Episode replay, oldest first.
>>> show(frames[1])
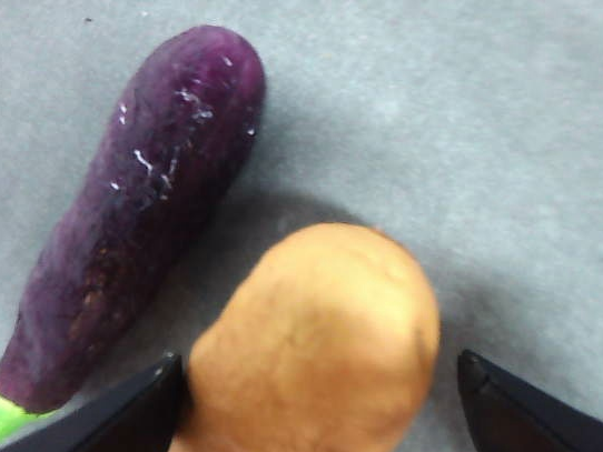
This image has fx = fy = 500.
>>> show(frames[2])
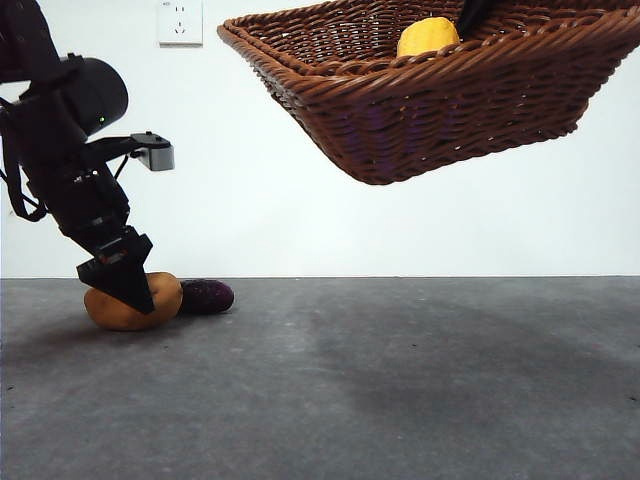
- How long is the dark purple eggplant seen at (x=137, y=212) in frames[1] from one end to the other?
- 16.8 centimeters
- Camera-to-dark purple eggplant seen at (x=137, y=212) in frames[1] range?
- 16.4 centimeters
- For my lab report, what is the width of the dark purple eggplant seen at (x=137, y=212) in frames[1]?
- 3.9 centimeters
